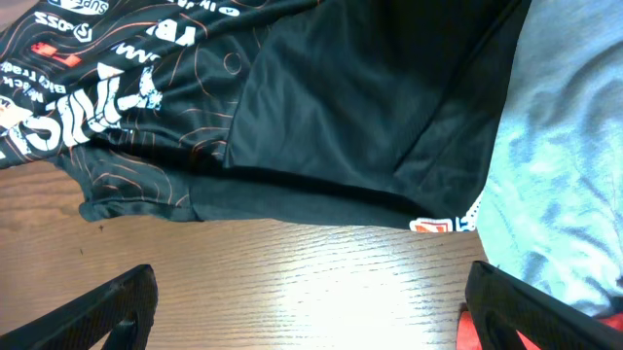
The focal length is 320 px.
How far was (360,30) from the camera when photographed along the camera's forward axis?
0.207 metres

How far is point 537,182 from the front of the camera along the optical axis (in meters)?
0.190

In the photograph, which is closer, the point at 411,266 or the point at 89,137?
the point at 411,266

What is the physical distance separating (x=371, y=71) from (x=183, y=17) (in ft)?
0.489

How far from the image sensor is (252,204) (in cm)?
24.1

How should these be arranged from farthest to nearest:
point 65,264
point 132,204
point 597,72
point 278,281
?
point 65,264
point 132,204
point 278,281
point 597,72

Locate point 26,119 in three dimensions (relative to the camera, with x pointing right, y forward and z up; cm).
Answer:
(-25.0, 27.8, 4.9)

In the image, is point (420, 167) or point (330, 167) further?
point (330, 167)

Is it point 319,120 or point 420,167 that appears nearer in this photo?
point 420,167

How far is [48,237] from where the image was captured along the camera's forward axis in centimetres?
32.0

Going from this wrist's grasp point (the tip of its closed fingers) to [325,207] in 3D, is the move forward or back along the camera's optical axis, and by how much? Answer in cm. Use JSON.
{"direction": "forward", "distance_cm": 12.7}

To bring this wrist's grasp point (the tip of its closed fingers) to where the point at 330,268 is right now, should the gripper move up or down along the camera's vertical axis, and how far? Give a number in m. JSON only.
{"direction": "down", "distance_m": 0.036}

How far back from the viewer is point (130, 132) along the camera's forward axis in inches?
10.56

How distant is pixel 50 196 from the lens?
1.032ft

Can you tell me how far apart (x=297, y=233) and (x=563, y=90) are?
19.2 cm

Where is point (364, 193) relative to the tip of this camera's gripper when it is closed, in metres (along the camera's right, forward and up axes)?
(0.038, 0.122, 0.021)

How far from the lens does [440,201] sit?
0.201 m

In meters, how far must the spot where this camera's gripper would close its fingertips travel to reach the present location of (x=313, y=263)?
0.146

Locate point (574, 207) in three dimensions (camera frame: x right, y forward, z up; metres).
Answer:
(0.158, 0.185, -0.020)

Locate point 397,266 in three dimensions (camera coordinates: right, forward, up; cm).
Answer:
(6.2, 21.9, -6.5)

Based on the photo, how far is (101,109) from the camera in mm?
254

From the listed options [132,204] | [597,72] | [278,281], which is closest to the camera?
[597,72]

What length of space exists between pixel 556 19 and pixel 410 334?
0.709 feet

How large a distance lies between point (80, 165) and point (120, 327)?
0.263 meters

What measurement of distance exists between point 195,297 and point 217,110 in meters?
0.160

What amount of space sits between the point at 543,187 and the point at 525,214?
0.064 ft

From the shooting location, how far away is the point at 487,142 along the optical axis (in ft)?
0.623
